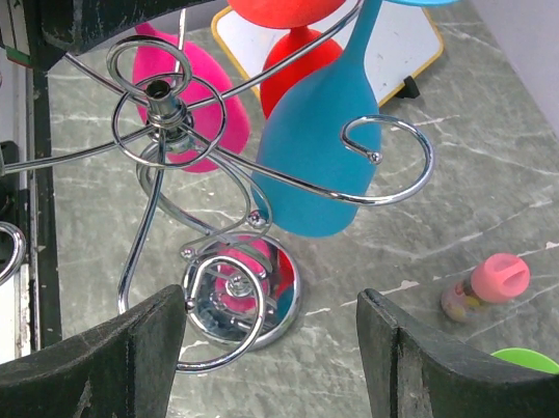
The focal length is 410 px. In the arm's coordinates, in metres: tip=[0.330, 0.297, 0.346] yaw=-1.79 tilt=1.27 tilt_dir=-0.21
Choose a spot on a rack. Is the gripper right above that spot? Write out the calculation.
Rack: at (161, 99)
Going straight down, the gripper lands at: (290, 374)
Offset right in the picture: about -0.053 m
Offset up in the picture: about 0.088 m
Picture right, in the arm's axes = (cos(yaw), sin(yaw)) = (cos(-1.79), sin(-1.79)) = (-0.217, -0.976)
Picture up, in the arm's axes = (-sin(yaw), cos(yaw)) = (0.976, -0.217)
Move = offset right * picture right + offset up * picture up = -0.053 * (-0.217, -0.976) + 0.088 * (0.976, -0.217) = (0.097, 0.033) m
Target = tip + move = (0.330, 0.297) + (0.097, 0.033) = (0.427, 0.330) m
Length of the move = sqrt(0.097^2 + 0.033^2) = 0.102 m
Lined up (within 0.02 m)? 0.102 >= 0.02, so no
